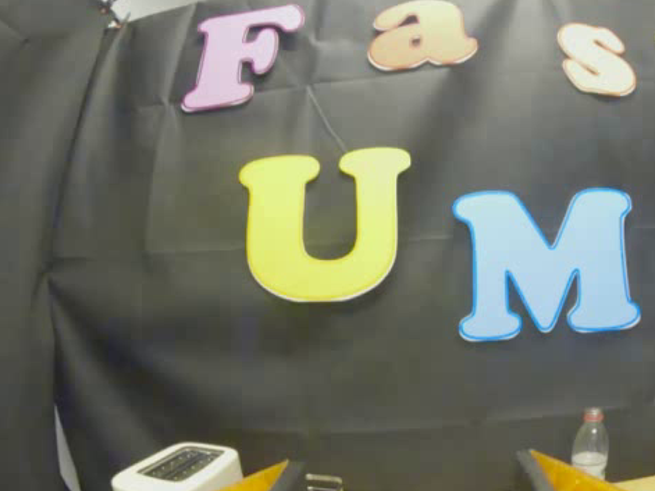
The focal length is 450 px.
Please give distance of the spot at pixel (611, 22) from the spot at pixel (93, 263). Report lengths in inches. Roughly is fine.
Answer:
59
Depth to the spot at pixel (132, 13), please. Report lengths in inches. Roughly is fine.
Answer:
51
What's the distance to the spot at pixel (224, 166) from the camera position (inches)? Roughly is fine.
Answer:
38
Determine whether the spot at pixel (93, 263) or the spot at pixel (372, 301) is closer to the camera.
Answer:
spot at pixel (372, 301)
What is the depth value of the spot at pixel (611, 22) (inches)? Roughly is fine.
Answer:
35
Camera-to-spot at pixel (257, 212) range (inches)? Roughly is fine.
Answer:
36
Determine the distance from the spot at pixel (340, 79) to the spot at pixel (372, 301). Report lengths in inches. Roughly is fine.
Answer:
23
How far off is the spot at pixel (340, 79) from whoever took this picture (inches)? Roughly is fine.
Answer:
39
